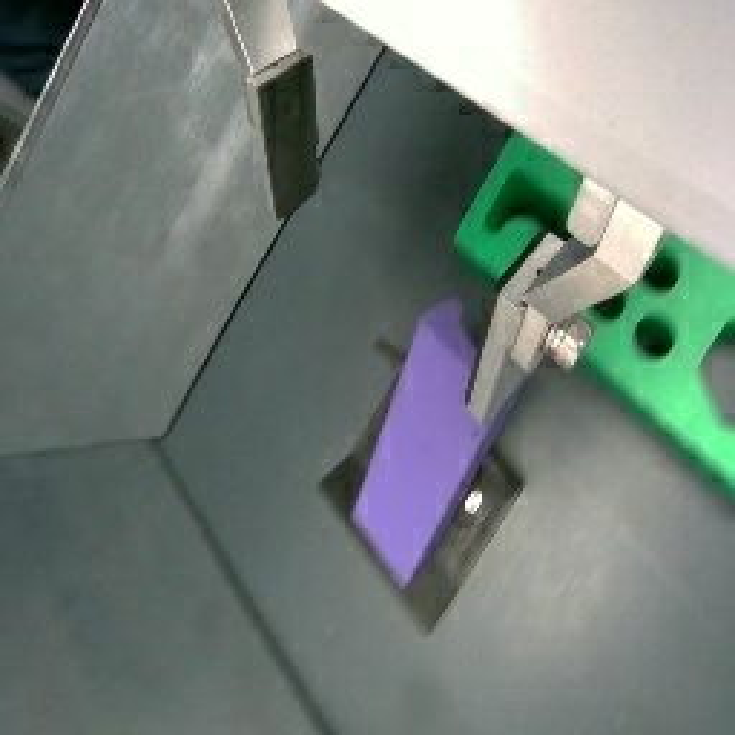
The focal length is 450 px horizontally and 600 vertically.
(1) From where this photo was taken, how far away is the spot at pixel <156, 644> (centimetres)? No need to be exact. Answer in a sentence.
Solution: Its depth is about 38cm.
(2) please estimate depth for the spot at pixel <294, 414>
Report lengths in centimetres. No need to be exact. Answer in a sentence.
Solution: It's about 42cm away.
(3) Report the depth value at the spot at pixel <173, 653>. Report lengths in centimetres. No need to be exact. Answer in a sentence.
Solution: That's 38cm.
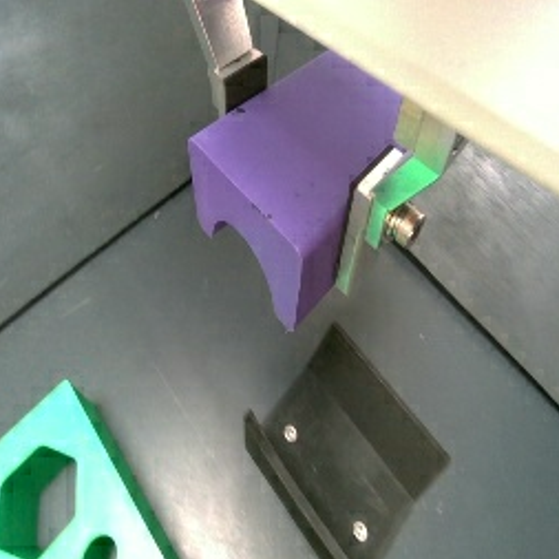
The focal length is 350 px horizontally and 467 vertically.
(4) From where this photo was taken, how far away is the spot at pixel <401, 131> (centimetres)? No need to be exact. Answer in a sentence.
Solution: Its depth is about 11cm.
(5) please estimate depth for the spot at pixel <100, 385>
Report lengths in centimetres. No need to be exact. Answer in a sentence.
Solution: It's about 30cm away.
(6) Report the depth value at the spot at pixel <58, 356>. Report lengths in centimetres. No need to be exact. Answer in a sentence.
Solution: That's 30cm.
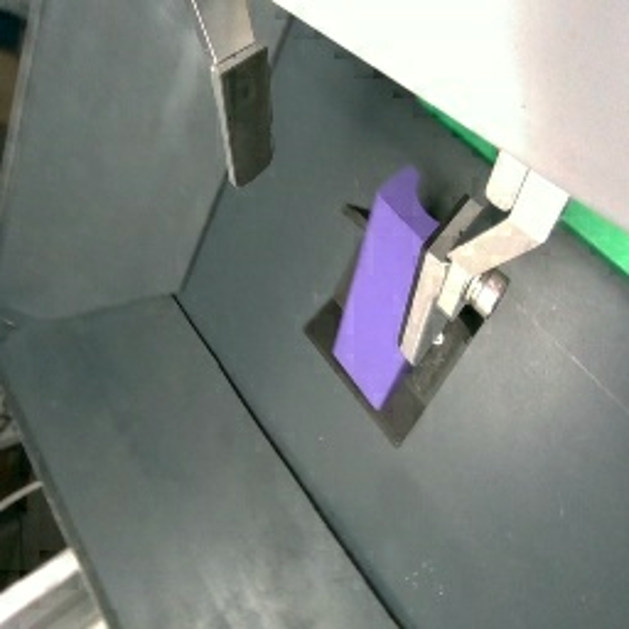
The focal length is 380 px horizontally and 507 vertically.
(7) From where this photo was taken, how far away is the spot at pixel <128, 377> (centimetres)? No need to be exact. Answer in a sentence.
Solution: Its depth is about 46cm.
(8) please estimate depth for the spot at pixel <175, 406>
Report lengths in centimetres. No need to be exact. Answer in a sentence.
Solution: It's about 45cm away.
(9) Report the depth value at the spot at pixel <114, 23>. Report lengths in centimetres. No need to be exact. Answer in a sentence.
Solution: That's 37cm.
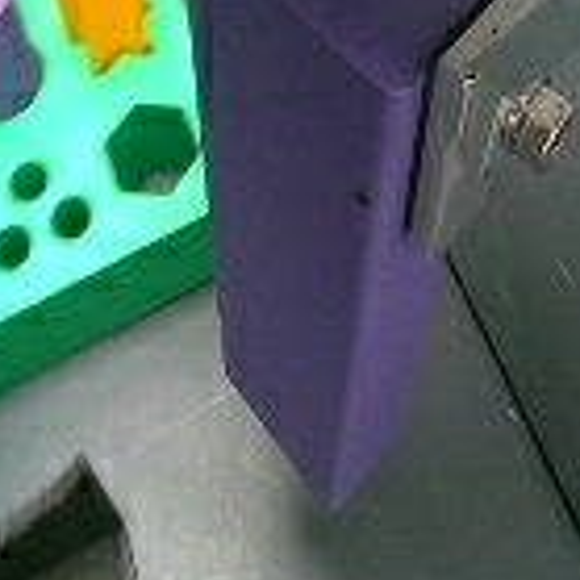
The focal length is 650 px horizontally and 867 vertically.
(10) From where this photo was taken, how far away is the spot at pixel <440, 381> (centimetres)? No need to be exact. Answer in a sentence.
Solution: Its depth is about 36cm.
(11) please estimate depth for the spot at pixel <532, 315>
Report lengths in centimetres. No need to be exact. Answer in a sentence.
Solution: It's about 34cm away.
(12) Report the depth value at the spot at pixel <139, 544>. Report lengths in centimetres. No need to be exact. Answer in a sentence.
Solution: That's 33cm.
